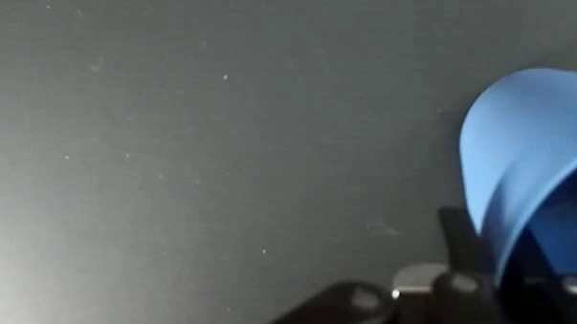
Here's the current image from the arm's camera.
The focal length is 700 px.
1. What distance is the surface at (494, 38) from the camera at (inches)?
I'd say 10.7 in.
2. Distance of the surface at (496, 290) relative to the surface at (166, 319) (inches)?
My estimate is 8.7 in.
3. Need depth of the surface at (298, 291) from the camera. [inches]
Somewhere near 12.2 in.
